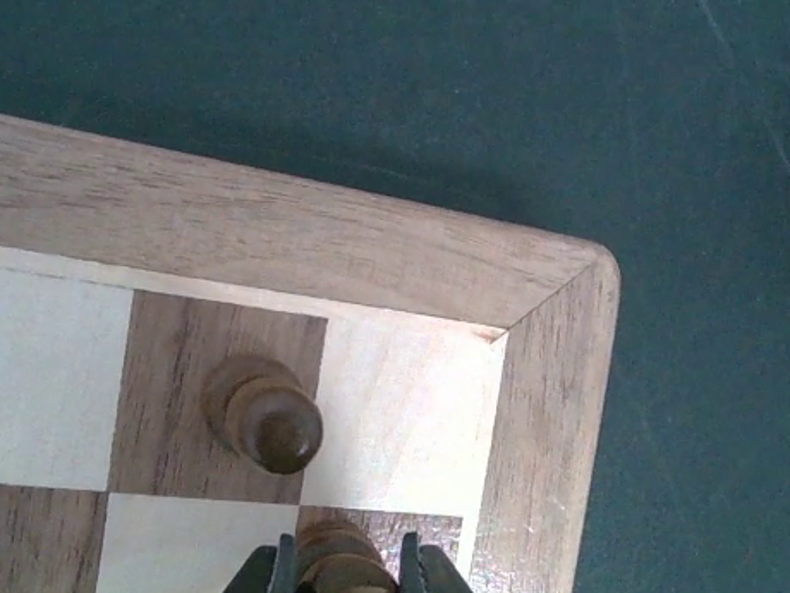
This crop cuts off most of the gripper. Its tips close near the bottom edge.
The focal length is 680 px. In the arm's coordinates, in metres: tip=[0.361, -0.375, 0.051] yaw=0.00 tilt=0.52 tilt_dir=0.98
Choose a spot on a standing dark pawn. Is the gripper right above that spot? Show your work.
Standing dark pawn: at (265, 416)
Where the gripper would land: (350, 580)
Error right in the image: about -0.014 m
Error up in the image: about 0.025 m
Image right, in the arm's axes = (cos(yaw), sin(yaw)) = (cos(0.00), sin(0.00)) = (1.000, 0.000)
Image up, in the arm's axes = (-sin(yaw), cos(yaw)) = (0.000, 1.000)
Move = error right * image right + error up * image up = -0.014 * (1.000, 0.000) + 0.025 * (0.000, 1.000) = (-0.014, 0.025) m
New position = tip + move = (0.361, -0.375) + (-0.014, 0.025) = (0.347, -0.350) m
Length of the move = sqrt((-0.014)^2 + 0.025^2) = 0.029 m
Lined up (within 0.02 m)? 0.029 >= 0.02, so no
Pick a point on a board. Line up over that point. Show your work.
Board: at (222, 215)
Where the gripper would land: (350, 580)
Error right in the image: about -0.017 m
Error up in the image: about 0.053 m
Image right, in the arm's axes = (cos(yaw), sin(yaw)) = (cos(0.00), sin(0.00)) = (1.000, 0.000)
Image up, in the arm's axes = (-sin(yaw), cos(yaw)) = (0.000, 1.000)
Move = error right * image right + error up * image up = -0.017 * (1.000, 0.000) + 0.053 * (0.000, 1.000) = (-0.017, 0.053) m
New position = tip + move = (0.361, -0.375) + (-0.017, 0.053) = (0.344, -0.322) m
Length of the move = sqrt((-0.017)^2 + 0.053^2) = 0.056 m
Already lined up (within 0.02 m)? 0.056 >= 0.02, so no
